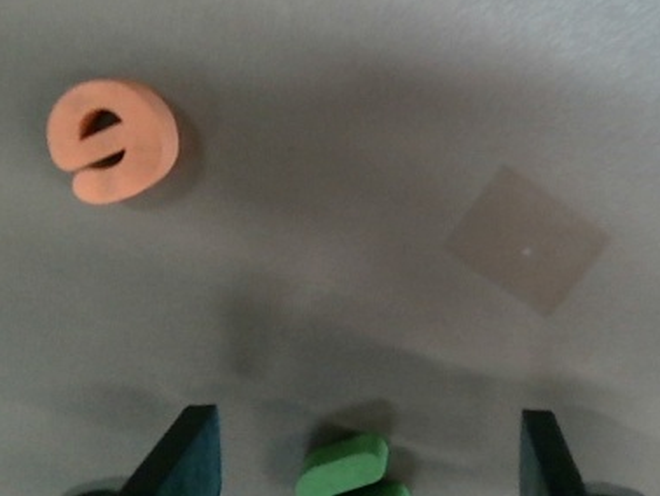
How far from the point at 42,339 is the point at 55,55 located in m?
0.069

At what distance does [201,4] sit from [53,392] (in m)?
0.102

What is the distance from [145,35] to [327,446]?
105 mm

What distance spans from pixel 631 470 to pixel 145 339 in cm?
12.2

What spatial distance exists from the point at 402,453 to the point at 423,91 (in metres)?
0.088

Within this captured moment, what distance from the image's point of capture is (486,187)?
14.6 cm

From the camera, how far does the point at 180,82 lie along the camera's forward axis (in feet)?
0.497

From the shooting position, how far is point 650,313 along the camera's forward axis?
14.8 centimetres

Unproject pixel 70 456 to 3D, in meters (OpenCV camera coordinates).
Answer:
(-0.065, 0.052, 0.185)

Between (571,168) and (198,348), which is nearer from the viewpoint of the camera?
(571,168)

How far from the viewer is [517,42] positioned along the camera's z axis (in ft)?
0.447

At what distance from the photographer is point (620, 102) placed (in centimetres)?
13.6

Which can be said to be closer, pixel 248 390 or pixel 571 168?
pixel 571 168

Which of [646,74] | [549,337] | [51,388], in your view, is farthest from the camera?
[51,388]

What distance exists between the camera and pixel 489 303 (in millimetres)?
154

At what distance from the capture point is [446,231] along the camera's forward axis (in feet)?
0.495

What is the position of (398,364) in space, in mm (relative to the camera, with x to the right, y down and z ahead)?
(17, 27, 162)

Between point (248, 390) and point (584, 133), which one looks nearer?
point (584, 133)

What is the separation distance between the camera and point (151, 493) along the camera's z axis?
12.7cm

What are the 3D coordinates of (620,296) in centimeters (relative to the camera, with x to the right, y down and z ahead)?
(6.6, 1.1, 14.8)

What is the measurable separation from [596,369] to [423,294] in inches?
1.75

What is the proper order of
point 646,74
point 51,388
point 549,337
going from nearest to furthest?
point 646,74 < point 549,337 < point 51,388

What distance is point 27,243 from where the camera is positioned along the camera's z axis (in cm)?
16.9
